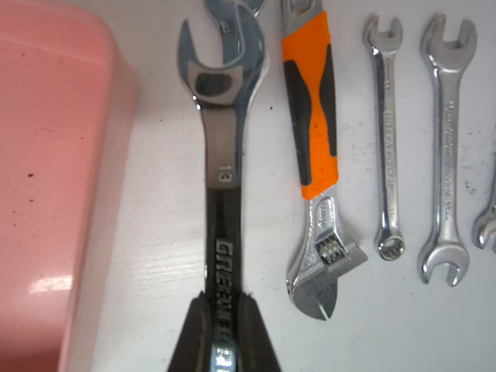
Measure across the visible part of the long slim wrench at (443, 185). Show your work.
Real span ≈ 15.2 cm
Edge pixels: (441, 263), (449, 41)
Apparent span = √((449 − 441)² + (263 − 41)²) = 222 px
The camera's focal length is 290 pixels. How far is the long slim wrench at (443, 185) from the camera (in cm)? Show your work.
Distance = focal length × real span ÷ apparent span = 290 × 15.2 ÷ 222 = 19.9 cm
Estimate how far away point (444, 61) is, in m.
0.195
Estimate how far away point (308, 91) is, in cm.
17.3
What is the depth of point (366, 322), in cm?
22.4
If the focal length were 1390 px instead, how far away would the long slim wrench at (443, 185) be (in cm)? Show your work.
Distance = focal length × real span ÷ apparent span = 1390 × 15.2 ÷ 222 = 95.2 cm
